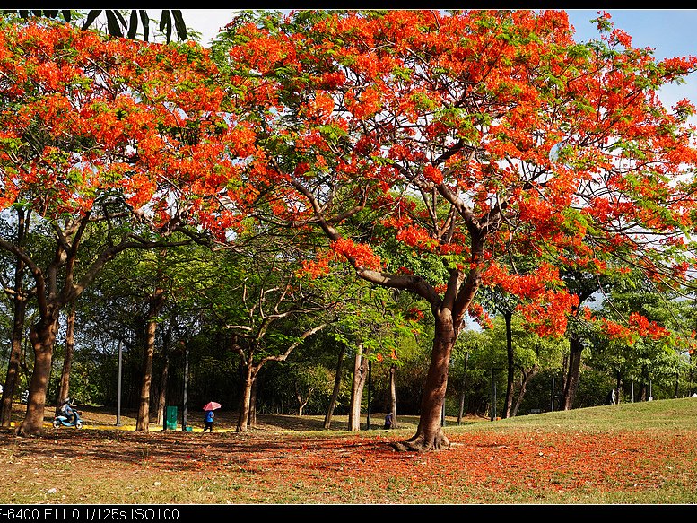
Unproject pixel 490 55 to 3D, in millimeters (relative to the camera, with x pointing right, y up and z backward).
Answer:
(2265, 3296, -11531)

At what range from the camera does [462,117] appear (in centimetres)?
1097

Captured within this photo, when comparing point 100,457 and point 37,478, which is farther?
point 100,457

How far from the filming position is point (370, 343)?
19073 millimetres

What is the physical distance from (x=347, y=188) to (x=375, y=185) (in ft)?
9.02

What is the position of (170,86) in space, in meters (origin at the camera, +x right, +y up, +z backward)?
(-3.30, 3.25, -13.47)

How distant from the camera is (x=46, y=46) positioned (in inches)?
529

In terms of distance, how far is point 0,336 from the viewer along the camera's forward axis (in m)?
27.1

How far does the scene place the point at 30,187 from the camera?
12.3 metres

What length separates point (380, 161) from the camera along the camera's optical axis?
11659mm

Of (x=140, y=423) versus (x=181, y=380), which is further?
(x=181, y=380)

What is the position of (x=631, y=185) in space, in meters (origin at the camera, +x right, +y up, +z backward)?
(4.34, 1.17, -11.03)

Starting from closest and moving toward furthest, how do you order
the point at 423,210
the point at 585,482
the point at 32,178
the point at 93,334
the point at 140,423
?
1. the point at 585,482
2. the point at 32,178
3. the point at 423,210
4. the point at 140,423
5. the point at 93,334

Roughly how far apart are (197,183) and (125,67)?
3.49m

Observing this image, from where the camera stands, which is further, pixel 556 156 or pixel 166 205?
pixel 166 205

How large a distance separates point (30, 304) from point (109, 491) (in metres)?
18.4

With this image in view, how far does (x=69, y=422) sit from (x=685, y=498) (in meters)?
18.8

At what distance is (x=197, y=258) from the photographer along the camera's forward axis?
20546 mm

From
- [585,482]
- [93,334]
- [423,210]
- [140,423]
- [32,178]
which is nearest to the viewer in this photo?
[585,482]

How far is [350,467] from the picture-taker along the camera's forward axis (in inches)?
457

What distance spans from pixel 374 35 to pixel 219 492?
7393mm

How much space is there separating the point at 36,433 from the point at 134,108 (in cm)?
803

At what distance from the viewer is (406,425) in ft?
113
